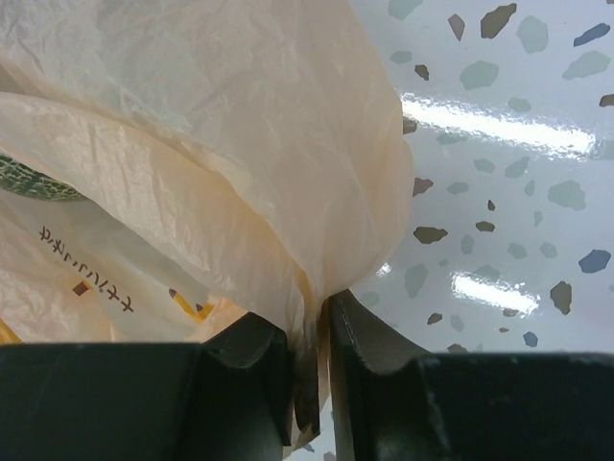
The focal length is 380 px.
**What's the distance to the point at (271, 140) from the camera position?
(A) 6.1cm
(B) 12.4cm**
B

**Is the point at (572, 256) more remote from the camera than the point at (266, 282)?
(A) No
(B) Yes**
B

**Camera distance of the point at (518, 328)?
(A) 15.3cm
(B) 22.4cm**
B

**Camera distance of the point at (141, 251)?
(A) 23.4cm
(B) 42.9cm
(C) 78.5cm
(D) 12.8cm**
A

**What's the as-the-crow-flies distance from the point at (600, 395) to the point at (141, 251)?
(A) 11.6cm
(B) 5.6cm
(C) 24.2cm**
C

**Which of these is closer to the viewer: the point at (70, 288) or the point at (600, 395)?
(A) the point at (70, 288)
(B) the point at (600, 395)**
B

